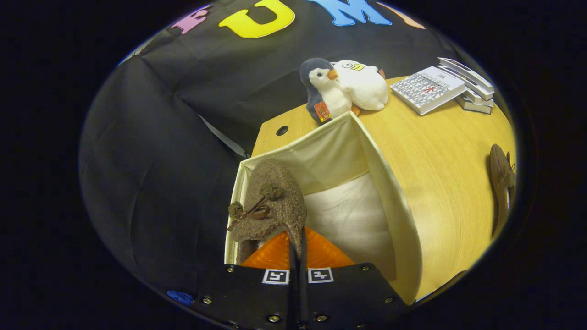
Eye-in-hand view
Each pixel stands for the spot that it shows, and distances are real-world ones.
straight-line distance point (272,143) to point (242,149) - 0.49 meters
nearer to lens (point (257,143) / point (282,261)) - point (282,261)
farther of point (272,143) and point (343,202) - point (272,143)
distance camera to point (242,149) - 0.98 meters
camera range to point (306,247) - 0.10 meters
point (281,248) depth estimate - 0.10 meters
